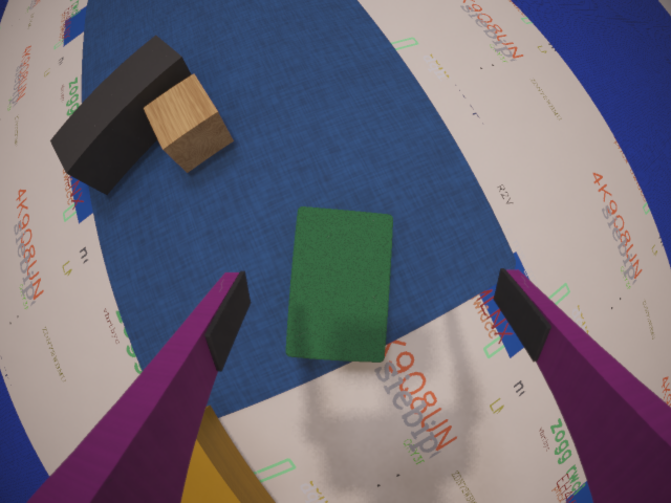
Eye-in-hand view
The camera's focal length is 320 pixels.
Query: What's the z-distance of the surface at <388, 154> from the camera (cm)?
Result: ~25.9 centimetres
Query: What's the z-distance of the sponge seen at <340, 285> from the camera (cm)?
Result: ~21.5 centimetres
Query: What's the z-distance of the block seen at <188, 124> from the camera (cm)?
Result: ~20.6 centimetres
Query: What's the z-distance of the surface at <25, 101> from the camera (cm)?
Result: ~26.1 centimetres
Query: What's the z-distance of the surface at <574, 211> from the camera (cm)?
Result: ~26.2 centimetres
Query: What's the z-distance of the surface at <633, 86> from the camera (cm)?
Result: ~106.8 centimetres
